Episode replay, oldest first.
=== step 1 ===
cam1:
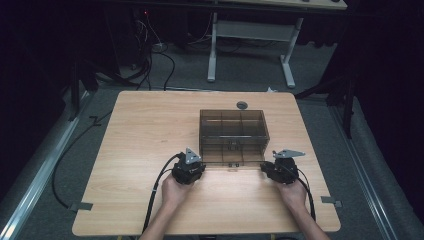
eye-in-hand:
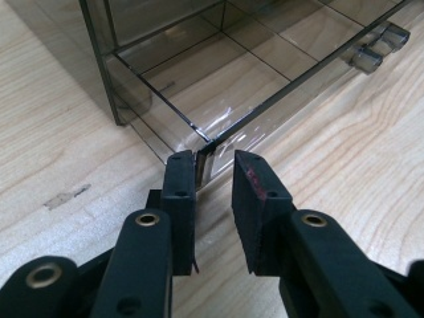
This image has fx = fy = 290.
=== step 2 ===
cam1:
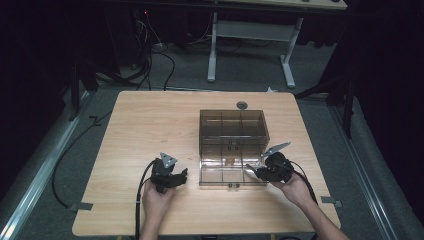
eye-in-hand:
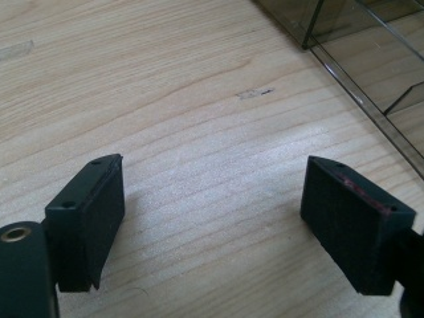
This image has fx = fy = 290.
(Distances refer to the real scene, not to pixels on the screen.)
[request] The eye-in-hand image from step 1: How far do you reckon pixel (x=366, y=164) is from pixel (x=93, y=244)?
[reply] 18.1 cm
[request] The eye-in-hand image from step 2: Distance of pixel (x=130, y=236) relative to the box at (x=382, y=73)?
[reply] 14.1 cm
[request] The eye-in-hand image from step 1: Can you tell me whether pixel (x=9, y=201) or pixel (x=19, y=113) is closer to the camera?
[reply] pixel (x=9, y=201)
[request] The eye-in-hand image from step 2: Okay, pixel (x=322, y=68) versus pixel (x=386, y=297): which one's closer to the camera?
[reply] pixel (x=386, y=297)
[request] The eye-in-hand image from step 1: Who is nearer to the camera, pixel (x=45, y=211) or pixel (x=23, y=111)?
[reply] pixel (x=45, y=211)
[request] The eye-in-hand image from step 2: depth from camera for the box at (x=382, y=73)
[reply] 14.9 cm
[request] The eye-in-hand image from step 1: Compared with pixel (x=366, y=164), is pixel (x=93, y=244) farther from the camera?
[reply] no
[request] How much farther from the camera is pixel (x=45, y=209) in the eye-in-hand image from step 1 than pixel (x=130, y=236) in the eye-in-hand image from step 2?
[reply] 4.6 cm
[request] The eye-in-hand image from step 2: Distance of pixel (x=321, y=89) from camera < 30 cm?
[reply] yes
